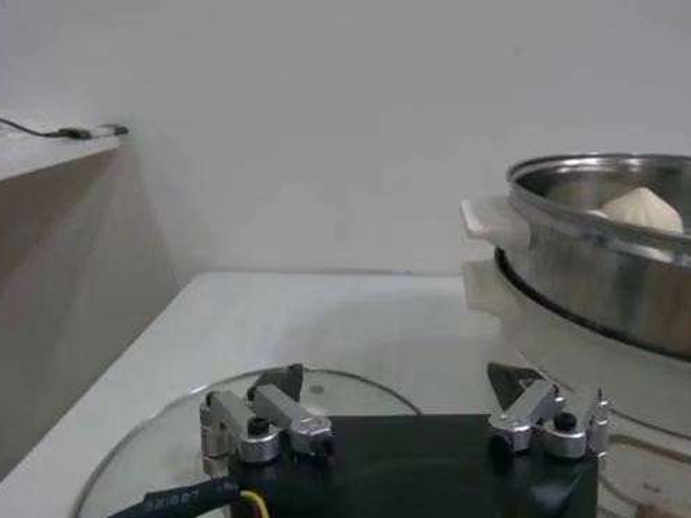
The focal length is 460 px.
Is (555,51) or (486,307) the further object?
(555,51)

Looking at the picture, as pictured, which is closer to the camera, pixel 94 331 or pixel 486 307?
pixel 486 307

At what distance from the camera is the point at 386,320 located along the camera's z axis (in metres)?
0.592

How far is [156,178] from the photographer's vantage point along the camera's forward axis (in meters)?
0.704

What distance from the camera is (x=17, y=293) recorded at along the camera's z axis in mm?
801

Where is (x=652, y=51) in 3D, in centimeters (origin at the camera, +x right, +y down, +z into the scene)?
(39.4, -26.6, 56.7)

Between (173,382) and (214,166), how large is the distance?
33.0cm

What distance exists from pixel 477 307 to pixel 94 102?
0.610m

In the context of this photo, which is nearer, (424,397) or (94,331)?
(424,397)

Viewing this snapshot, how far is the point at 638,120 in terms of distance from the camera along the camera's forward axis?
599 millimetres

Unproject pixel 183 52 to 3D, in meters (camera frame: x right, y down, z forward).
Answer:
(-0.216, -0.276, 0.633)

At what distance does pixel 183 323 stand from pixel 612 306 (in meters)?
0.495

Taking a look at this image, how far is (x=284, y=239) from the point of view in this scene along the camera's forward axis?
0.720 m

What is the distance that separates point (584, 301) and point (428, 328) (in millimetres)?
295

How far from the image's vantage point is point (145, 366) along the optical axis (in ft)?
1.687

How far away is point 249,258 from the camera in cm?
73.7

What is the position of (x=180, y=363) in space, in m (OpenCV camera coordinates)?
(-0.180, 0.115, 0.517)

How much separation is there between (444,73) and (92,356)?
748 mm

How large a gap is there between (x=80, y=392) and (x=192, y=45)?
25.39 inches

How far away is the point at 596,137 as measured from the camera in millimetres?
614

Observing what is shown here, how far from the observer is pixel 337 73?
623mm

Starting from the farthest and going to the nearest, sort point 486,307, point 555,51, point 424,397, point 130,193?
point 130,193
point 555,51
point 424,397
point 486,307

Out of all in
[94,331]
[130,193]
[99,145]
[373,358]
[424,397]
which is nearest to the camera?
[424,397]
